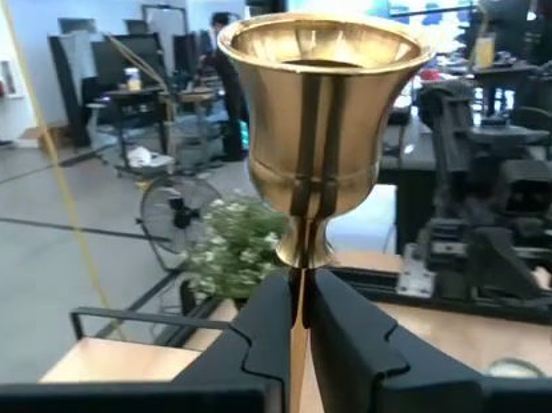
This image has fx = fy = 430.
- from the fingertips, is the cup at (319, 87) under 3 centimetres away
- no
